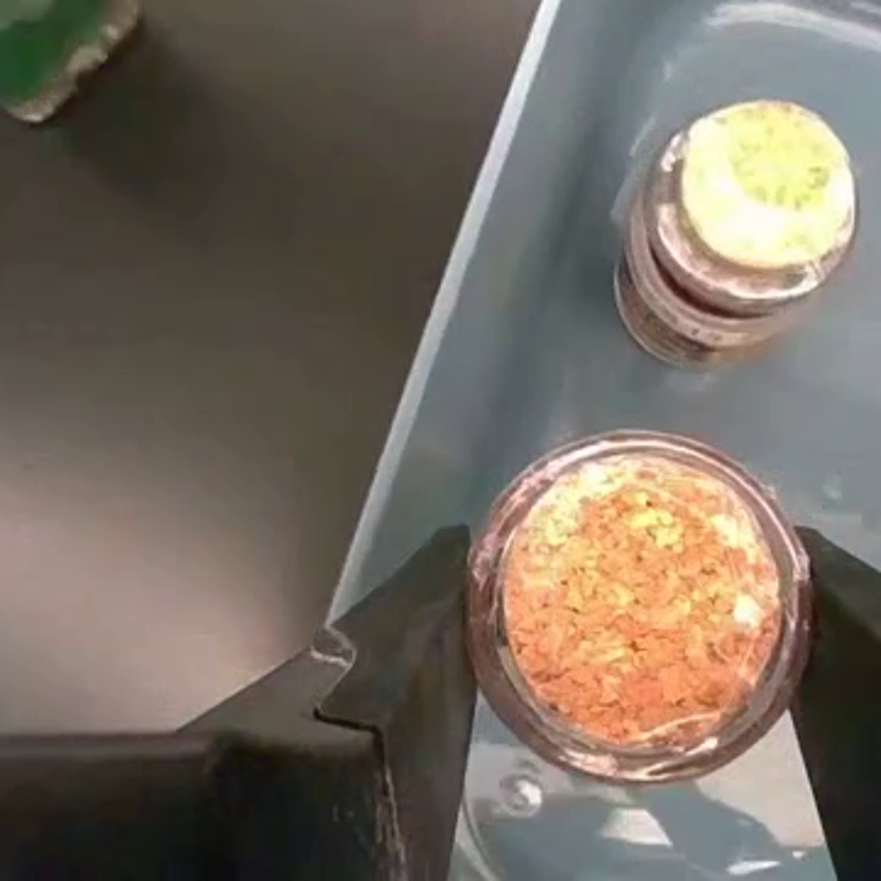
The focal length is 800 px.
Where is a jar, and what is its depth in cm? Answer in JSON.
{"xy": [642, 591], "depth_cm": 8.5}
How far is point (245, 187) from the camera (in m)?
0.205
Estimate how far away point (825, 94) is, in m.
0.209
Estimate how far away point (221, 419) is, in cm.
19.8
